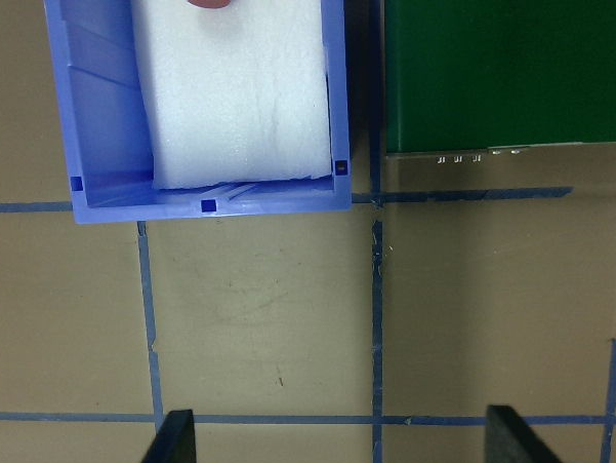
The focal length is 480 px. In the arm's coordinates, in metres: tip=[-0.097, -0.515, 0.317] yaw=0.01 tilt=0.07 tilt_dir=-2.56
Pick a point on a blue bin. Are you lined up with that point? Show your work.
Blue bin: pixel (108, 148)
Going straight down, the gripper lands at: (332, 256)
Offset right in the picture ≈ -0.178 m
Offset up in the picture ≈ 0.106 m
Picture right, in the arm's axes = (cos(yaw), sin(yaw)) = (cos(0.01), sin(0.01)) = (1.000, 0.010)
Picture up, in the arm's axes = (-sin(yaw), cos(yaw)) = (-0.010, 1.000)
Move = offset right · picture right + offset up · picture up = -0.178 · (1.000, 0.010) + 0.106 · (-0.010, 1.000) = (-0.179, 0.104) m
Target = tip + move = (-0.097, -0.515) + (-0.179, 0.104) = (-0.276, -0.411) m
Distance to move = √((-0.179)² + 0.104²) = 0.207 m
Lined up (within 0.02 m)? 0.207 ≥ 0.02, so no
